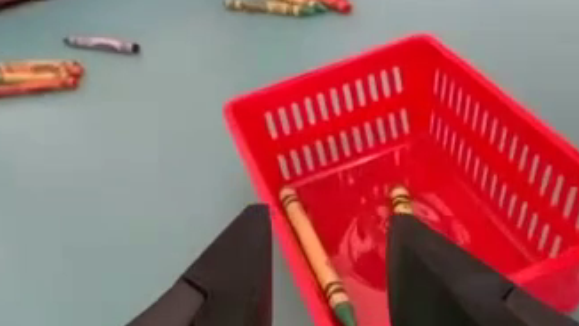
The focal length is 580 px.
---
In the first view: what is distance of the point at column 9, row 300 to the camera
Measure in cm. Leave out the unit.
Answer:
29.2
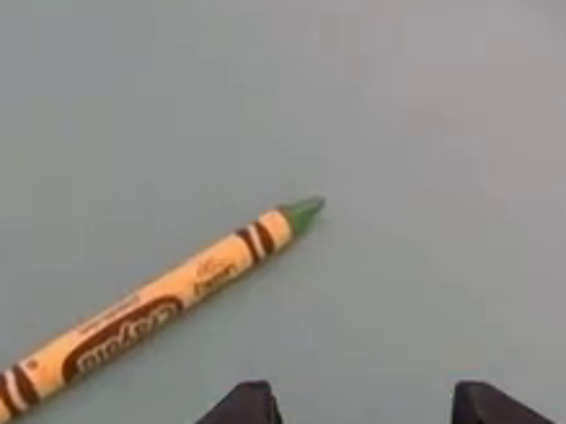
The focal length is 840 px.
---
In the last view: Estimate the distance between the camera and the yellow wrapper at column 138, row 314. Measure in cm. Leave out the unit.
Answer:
17.7
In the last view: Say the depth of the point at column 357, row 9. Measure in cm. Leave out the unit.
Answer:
25.8
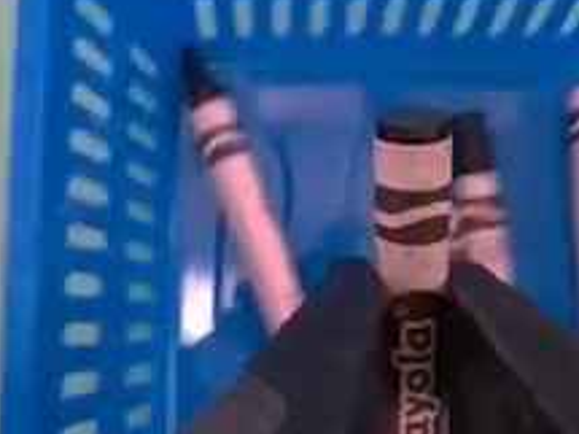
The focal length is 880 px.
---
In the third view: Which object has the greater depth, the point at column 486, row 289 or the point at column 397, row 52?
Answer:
point at column 397, row 52
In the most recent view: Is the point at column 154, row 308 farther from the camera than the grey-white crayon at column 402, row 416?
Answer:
yes
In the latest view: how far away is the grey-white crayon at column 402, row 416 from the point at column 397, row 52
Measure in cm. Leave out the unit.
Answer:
9.0
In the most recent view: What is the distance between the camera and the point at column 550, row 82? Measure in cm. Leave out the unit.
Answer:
17.6
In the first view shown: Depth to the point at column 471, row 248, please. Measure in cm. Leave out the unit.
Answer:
25.8
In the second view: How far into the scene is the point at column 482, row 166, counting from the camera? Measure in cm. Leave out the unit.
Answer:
23.5
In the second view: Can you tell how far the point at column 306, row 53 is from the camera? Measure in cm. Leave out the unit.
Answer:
24.4
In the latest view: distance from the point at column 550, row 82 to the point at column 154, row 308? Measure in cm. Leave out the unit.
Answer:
9.1
